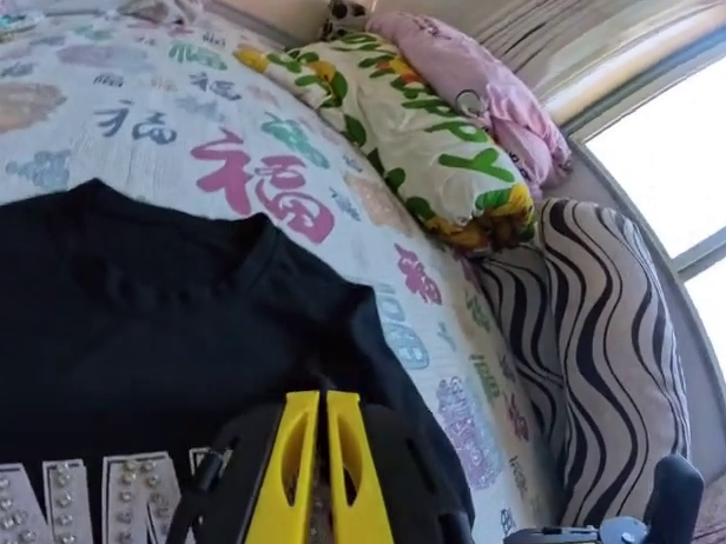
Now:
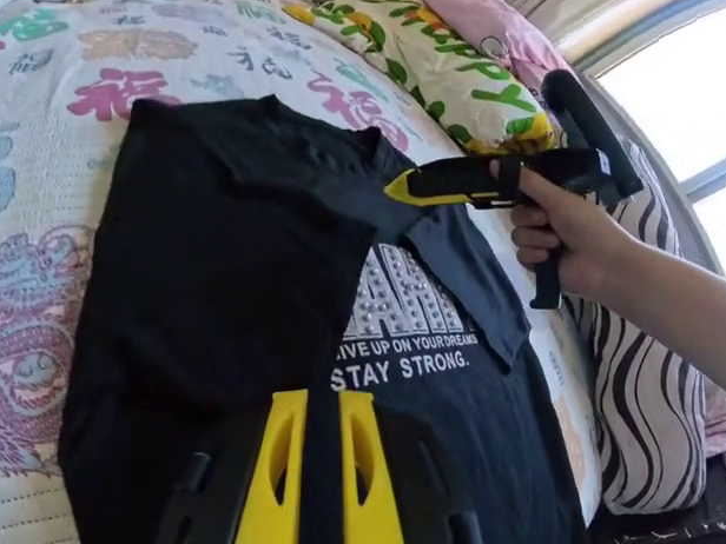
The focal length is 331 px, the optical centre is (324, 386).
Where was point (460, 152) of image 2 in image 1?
[417, 231]
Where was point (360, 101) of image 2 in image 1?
[273, 171]
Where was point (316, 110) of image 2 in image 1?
[181, 190]
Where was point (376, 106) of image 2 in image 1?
[299, 176]
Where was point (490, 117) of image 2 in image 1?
[458, 188]
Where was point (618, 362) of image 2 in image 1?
[595, 499]
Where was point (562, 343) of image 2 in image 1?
[527, 478]
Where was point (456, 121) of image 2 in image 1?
[417, 193]
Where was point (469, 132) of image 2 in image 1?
[431, 207]
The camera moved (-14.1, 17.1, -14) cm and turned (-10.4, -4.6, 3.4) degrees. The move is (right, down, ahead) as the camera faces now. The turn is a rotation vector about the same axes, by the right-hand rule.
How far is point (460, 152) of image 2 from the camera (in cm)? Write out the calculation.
In image 1: (417, 231)
Lens distortion: too large to triangulate
Estimated depth ≈ 78.3 cm
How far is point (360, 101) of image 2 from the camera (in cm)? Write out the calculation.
In image 1: (273, 171)
Lens distortion: too large to triangulate
Estimated depth ≈ 52.4 cm
